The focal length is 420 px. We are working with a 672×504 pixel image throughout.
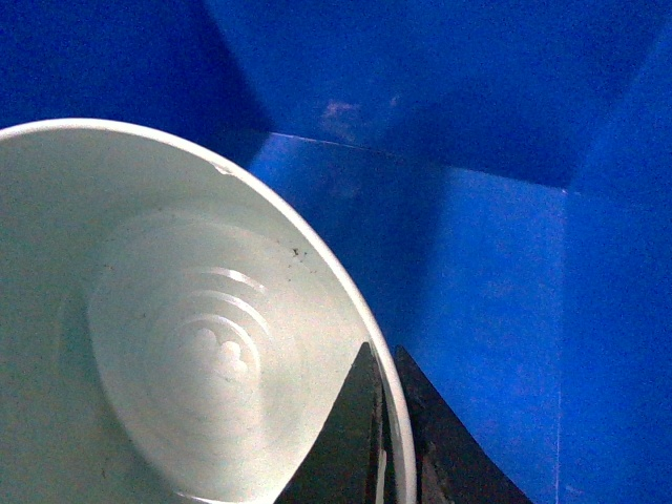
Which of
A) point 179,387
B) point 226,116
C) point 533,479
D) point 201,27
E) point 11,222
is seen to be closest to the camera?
point 11,222

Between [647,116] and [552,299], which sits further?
[552,299]

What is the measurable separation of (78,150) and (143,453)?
0.09 metres

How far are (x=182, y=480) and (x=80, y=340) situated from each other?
0.164 ft

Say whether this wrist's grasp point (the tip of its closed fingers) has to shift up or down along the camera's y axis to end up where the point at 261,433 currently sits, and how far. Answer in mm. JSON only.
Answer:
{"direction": "down", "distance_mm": 25}

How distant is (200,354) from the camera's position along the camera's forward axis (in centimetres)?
11.8

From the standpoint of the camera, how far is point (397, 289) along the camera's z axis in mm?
293

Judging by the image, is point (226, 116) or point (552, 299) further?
point (226, 116)

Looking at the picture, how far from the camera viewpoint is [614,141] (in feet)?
0.87

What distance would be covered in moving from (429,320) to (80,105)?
25.9 centimetres

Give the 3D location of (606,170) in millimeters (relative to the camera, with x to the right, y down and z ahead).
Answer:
(167, -57, 268)

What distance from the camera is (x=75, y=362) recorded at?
0.397ft

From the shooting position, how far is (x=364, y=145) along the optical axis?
0.37 m

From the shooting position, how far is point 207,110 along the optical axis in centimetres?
37.1

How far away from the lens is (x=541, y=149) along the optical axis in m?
0.32

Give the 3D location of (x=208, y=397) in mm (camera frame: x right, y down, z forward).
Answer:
(-39, 39, 119)

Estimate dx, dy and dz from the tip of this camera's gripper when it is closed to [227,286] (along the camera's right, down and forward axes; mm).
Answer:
(-41, -16, 13)

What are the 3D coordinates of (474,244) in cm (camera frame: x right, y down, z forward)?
(9.6, -1.2, 31.3)

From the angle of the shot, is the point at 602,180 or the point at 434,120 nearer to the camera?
the point at 602,180

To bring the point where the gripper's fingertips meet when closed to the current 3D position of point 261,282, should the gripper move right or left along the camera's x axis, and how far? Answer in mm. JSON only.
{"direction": "left", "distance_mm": 31}

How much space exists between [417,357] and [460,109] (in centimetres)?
18.6

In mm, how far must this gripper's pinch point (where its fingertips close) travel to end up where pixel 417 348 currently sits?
175

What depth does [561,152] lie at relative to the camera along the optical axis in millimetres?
316

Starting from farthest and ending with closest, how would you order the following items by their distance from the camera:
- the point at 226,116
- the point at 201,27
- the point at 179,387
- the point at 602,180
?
the point at 226,116
the point at 201,27
the point at 602,180
the point at 179,387

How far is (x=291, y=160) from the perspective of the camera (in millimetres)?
371

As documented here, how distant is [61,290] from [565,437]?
24.2 cm

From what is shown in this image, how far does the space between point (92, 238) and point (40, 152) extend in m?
0.03
